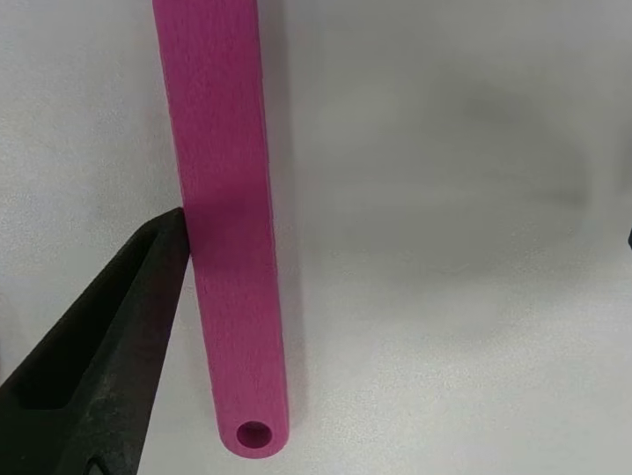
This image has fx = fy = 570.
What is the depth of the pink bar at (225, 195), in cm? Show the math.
Actual size ≈ 1.9 cm
Edges: (182, 200), (270, 191)
Size in pixels = sqrt((270 - 182)^2 + (200 - 191)^2) = 88 px
Depth = focal length * actual size / size in pixels = 570 * 1.9 / 88 = 12.3 cm
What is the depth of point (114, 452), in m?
0.081
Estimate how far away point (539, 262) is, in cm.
13.8
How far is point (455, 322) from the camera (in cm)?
14.3
